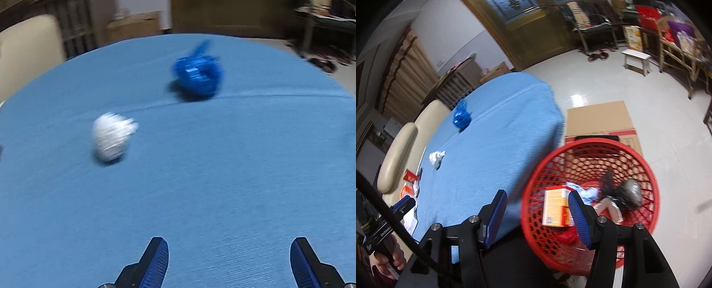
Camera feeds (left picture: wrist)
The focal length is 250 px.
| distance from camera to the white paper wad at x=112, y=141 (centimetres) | 29 |
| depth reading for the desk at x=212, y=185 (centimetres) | 27 |
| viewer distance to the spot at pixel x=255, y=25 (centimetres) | 242 |
